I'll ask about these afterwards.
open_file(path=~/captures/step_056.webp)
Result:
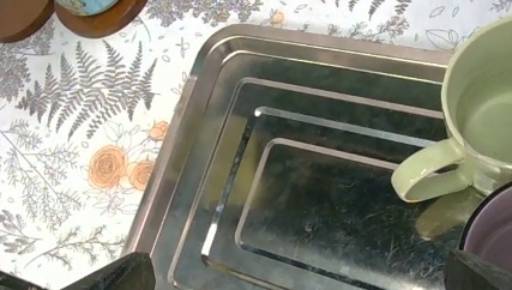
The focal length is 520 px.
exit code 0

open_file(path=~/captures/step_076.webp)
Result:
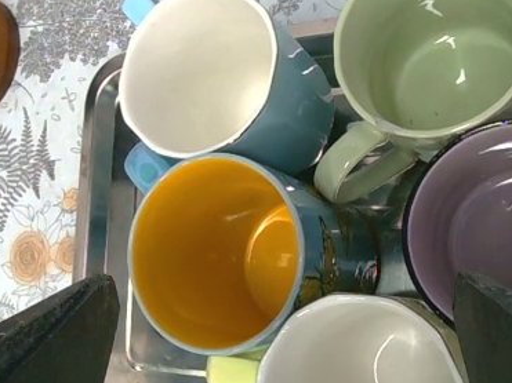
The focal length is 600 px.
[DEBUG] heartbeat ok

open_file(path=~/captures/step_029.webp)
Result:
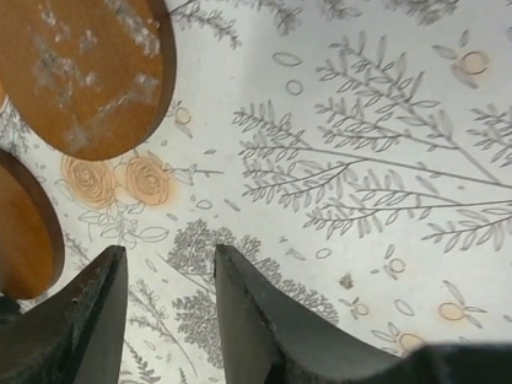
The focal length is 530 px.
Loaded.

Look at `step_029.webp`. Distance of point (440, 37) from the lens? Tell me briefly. Roughly 18 centimeters from the viewpoint.
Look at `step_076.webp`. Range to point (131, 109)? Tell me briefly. It's roughly 28 centimeters from the lens.
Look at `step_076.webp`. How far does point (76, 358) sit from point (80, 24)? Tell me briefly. It comes to 39 centimeters.
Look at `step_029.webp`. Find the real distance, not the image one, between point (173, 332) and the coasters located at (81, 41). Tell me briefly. I get 17 centimeters.
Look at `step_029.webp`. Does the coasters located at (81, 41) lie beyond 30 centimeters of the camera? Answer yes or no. No.
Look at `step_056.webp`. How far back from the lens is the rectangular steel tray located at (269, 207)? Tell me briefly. About 39 centimeters from the camera.
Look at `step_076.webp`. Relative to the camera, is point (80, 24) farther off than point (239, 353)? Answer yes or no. Yes.
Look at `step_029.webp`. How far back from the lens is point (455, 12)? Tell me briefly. About 18 centimeters.
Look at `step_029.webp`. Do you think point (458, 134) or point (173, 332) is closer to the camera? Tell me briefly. Should be point (458, 134).
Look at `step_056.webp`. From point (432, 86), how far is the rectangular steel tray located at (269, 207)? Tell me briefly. That's roughly 15 centimeters.
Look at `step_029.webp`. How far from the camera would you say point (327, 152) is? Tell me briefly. Maybe 22 centimeters.
